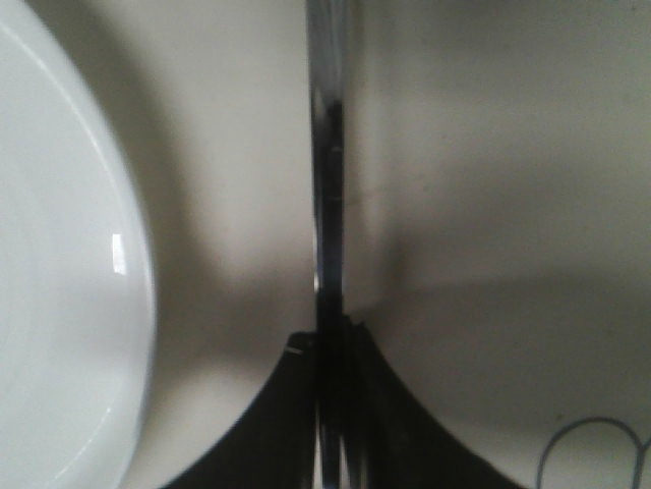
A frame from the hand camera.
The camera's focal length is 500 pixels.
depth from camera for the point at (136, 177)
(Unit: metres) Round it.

0.12

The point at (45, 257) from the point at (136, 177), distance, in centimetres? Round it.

3

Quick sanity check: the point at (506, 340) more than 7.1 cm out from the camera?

Yes

